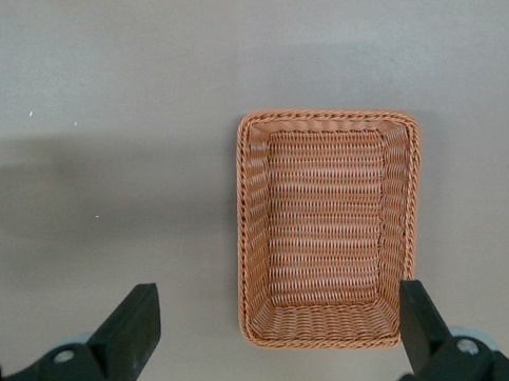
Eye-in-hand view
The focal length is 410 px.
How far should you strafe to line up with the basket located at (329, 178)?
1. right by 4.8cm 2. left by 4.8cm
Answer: 1.
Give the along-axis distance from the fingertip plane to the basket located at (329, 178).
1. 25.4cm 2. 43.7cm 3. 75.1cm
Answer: 2.
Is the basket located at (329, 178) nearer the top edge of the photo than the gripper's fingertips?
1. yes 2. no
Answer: 1.
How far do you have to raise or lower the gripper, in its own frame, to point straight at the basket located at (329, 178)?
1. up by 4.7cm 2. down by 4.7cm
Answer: 2.
